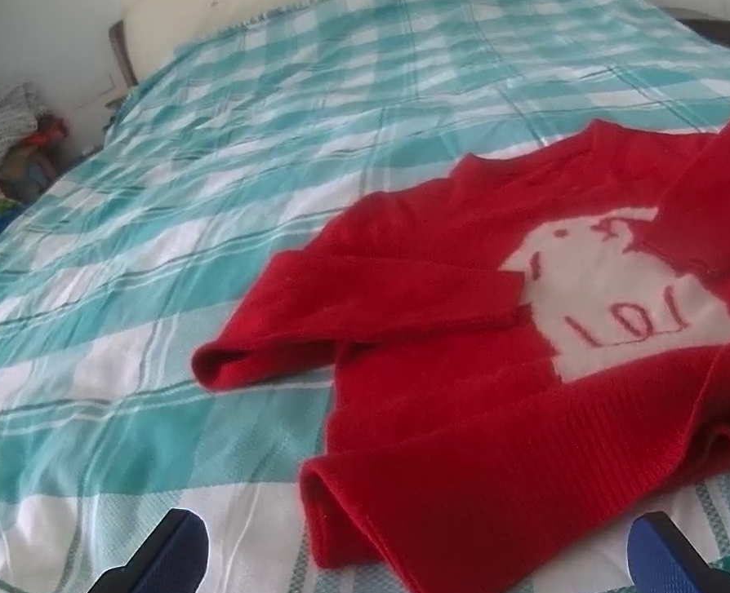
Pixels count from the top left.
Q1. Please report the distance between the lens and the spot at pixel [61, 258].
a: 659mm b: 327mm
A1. a

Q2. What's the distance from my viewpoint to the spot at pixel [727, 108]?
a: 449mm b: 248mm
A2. a

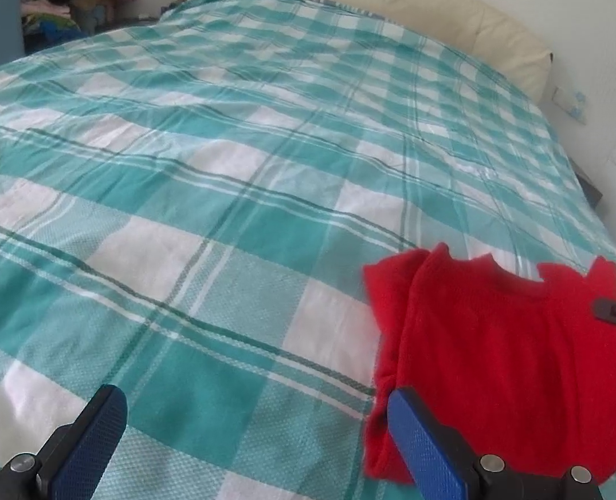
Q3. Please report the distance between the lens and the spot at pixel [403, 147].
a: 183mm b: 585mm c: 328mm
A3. b

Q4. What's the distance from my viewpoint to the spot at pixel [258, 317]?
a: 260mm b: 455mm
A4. a

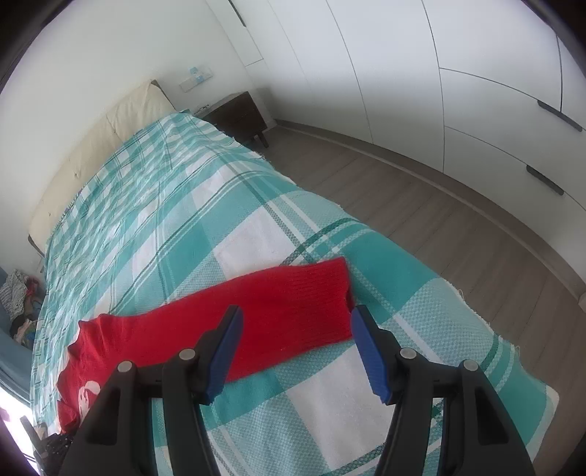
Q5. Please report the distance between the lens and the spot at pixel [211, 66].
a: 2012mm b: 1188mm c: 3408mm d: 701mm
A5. b

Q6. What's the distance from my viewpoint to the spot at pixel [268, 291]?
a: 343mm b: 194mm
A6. b

